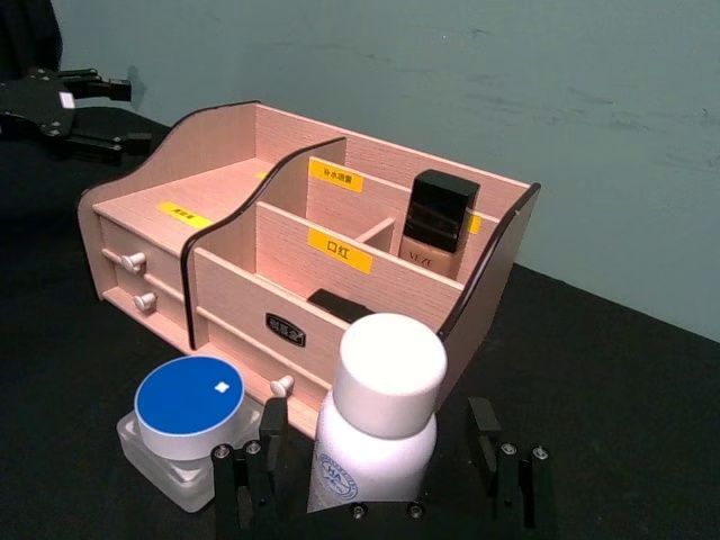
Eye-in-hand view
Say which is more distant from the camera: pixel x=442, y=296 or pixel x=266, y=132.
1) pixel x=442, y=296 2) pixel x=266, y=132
2
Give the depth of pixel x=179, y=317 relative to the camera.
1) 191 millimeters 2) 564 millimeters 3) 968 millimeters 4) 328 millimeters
4
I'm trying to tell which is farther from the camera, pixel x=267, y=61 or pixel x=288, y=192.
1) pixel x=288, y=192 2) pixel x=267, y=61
2
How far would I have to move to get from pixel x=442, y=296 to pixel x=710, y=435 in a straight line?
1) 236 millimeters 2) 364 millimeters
1
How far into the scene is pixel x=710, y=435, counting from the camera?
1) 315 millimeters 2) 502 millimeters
1
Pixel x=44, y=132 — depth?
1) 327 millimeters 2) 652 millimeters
1
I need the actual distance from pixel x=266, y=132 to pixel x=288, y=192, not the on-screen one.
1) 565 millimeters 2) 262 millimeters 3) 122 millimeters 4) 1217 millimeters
3
